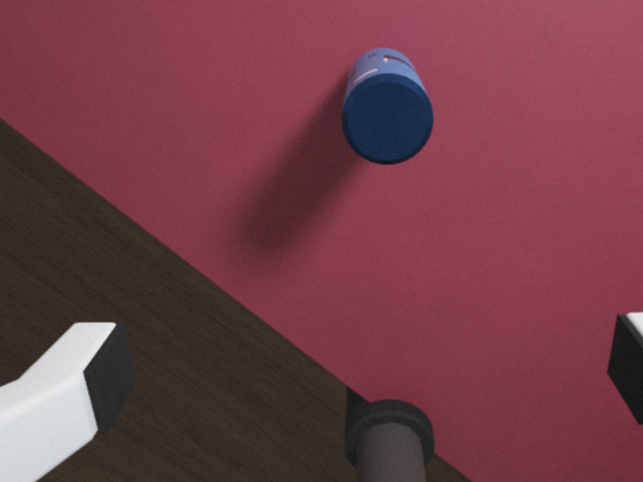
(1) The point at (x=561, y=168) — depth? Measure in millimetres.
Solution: 471
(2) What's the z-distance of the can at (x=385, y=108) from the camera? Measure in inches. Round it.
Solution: 13
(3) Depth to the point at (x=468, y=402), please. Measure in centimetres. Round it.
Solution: 57
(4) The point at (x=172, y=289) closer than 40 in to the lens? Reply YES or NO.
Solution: NO
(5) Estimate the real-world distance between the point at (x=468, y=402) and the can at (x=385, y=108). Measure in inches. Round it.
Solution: 14
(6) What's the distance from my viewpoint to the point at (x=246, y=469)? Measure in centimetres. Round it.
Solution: 179
